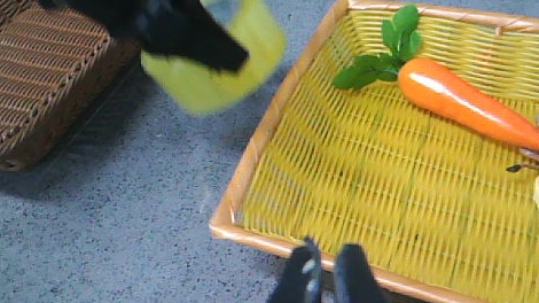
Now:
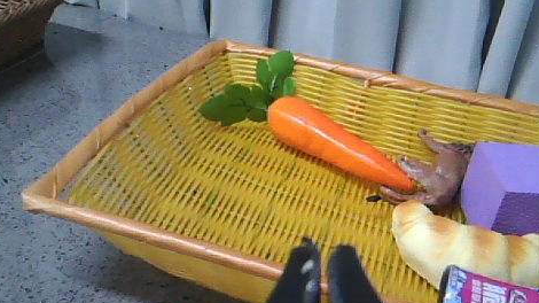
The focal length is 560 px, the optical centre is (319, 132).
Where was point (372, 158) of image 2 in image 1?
[510, 123]
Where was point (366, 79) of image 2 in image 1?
[498, 26]
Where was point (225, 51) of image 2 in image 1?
[347, 10]
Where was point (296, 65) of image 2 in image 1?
[421, 18]
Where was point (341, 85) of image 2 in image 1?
[470, 34]
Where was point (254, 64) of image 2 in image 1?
[377, 21]
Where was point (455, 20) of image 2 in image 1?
out of view
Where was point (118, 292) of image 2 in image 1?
hidden
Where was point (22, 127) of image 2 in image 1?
[182, 112]
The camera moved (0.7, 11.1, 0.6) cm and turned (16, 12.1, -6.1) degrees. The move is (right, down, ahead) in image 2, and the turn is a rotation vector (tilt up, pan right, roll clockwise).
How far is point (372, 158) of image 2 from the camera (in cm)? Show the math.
Same point in image 1: (510, 123)
Lens distortion: small
Corrected for the turn = (510, 123) rotated by (-16, -12.1, 6.1) degrees = (381, 294)
Shift in y = 294 - 158 = 136 px
Pixels from centre = 294 - 132 = 162 px
Depth = (focal length · move down - pixels from centre · move ahead) / shift = (560 · 11.1 - 162 · 0.6) / 136 = (6216 - 97.2) / 136 = 6118.8 / 136 = 45.0 cm
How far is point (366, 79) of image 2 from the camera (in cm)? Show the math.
Same point in image 1: (498, 26)
Lens distortion: small
Corrected for the turn = (498, 26) rotated by (-16, -12.1, 6.1) degrees = (374, 198)
Shift in y = 198 - 79 = 119 px
Pixels from centre = 198 - 132 = 66 px
Depth = (focal length · move down - pixels from centre · move ahead) / shift = (560 · 11.1 - 66 · 0.6) / 119 = (6216 - 39.6) / 119 = 6176.4 / 119 = 51.9 cm
